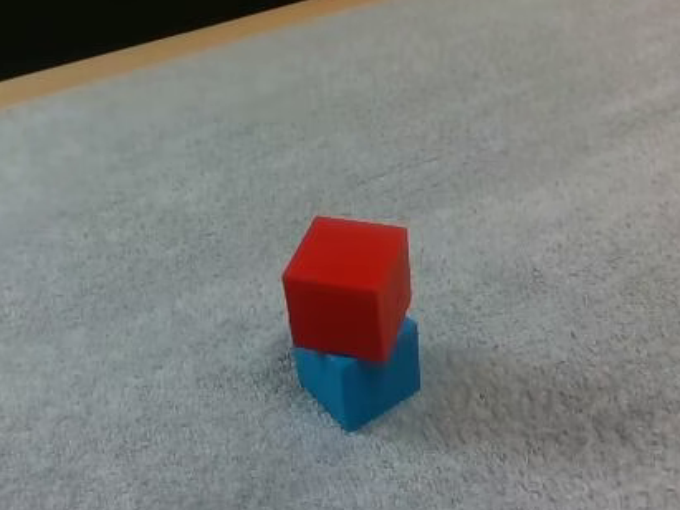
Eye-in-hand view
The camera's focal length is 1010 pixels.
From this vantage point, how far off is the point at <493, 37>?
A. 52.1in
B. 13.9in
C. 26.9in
C. 26.9in
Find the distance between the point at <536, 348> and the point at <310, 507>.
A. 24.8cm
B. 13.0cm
B. 13.0cm
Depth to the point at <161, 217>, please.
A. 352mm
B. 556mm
B. 556mm
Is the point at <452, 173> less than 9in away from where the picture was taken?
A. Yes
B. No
B. No
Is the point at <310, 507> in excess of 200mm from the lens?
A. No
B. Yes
B. Yes
